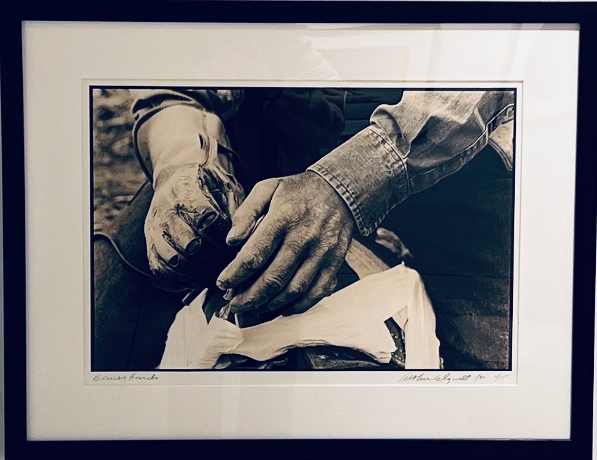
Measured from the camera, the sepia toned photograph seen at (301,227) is 28.6 inches away.
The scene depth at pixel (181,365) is 28.5 inches.
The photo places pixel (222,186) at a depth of 28.4 inches.
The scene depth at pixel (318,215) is 28.6 inches.
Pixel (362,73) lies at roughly 28.3 inches from the camera.
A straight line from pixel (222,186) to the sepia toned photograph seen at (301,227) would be 2.9 inches long.
